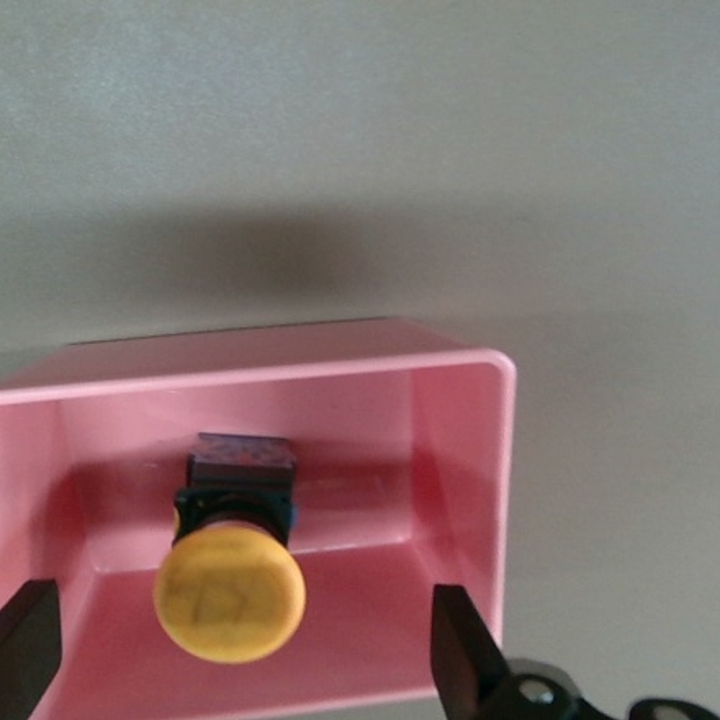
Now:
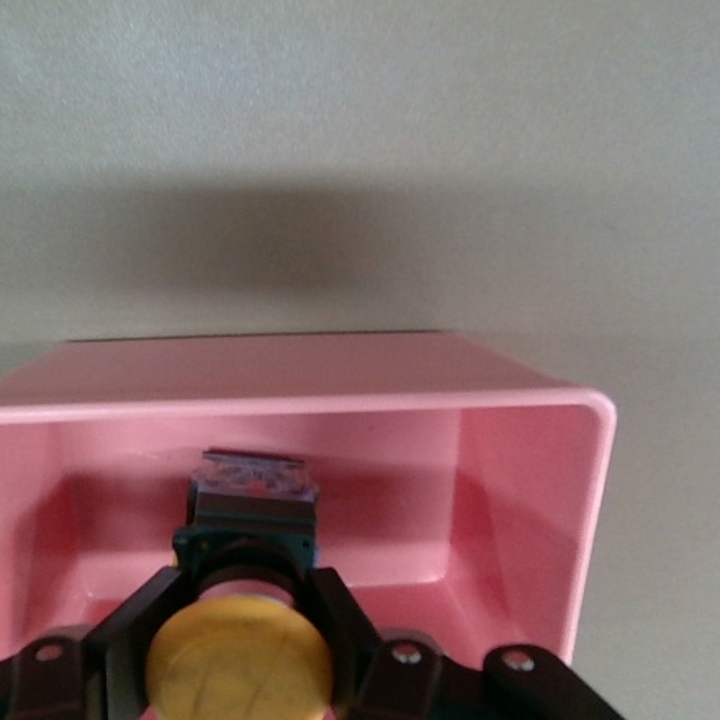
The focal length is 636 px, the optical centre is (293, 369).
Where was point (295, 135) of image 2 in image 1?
[250, 157]
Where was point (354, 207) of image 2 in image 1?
[305, 215]
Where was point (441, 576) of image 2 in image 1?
[407, 537]
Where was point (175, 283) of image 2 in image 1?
[156, 290]
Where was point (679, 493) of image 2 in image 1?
[615, 451]
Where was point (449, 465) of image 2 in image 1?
[406, 436]
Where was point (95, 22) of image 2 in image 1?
[76, 74]
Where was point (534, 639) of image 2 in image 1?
[477, 573]
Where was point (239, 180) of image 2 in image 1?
[205, 199]
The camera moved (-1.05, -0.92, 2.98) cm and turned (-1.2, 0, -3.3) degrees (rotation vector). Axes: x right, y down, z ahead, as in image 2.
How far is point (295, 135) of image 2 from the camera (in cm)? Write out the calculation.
Match in image 1: (250, 157)
Lens distortion: small
Without the rotation = (250, 157) rotated by (1.2, 0, 3.3) degrees = (262, 140)
Parallax in x = 262 − 295 = -33 px
Pixels from centre = 262 − 293 = -31 px
Depth = (focal length × move right − pixels from centre × move ahead) ÷ parallax = (636 × (-1.05) − (-31) × 2.98) ÷ (-33) = (-667.8 − (-92.38)) ÷ (-33) = -575.42 ÷ (-33) = 17.4 cm
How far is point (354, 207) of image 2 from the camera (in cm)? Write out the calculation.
Match in image 1: (305, 215)
Lens distortion: small
Without the rotation = (305, 215) rotated by (1.2, 0, 3.3) degrees = (314, 202)
Parallax in x = 314 − 354 = -40 px
Pixels from centre = 314 − 293 = 21 px
Depth = (focal length × move right − pixels from centre × move ahead) ÷ parallax = (636 × (-1.05) − 21 × 2.98) ÷ (-40) = (-667.8 − 62.58) ÷ (-40) = -730.38 ÷ (-40) = 18.3 cm
